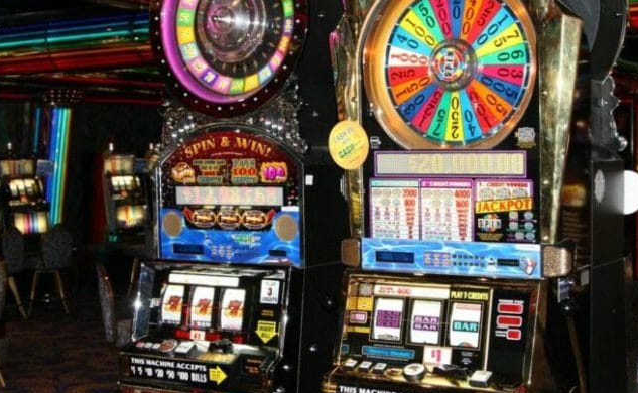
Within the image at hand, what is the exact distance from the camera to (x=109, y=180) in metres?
13.6

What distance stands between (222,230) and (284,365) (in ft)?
2.07

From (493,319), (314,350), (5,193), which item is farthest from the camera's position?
(5,193)

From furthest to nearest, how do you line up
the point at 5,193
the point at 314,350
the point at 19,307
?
the point at 5,193, the point at 19,307, the point at 314,350

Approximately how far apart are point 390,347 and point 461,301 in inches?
11.0

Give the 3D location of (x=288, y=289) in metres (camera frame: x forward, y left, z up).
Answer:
(3.81, 0.11, -0.35)

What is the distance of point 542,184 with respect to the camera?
316 centimetres

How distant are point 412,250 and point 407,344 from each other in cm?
32

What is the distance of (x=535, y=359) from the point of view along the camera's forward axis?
3080 millimetres

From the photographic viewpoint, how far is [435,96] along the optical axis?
3.35 m

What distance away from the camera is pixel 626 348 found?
365 cm

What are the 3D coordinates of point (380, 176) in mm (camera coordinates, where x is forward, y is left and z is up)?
(3489, -209, 67)

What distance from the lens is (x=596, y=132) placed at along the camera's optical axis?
339 centimetres

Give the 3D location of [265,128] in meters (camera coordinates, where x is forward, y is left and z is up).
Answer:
(3.97, 0.20, 0.26)

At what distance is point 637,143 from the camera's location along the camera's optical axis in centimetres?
1185

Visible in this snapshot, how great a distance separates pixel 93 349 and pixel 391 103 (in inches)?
240

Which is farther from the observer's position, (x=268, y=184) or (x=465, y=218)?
(x=268, y=184)

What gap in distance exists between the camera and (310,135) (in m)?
4.01

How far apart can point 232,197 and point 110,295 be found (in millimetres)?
2408

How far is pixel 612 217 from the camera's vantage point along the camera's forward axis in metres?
3.57

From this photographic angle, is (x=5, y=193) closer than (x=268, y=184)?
No

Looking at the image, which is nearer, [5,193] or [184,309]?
[184,309]

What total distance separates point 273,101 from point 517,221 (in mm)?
1168
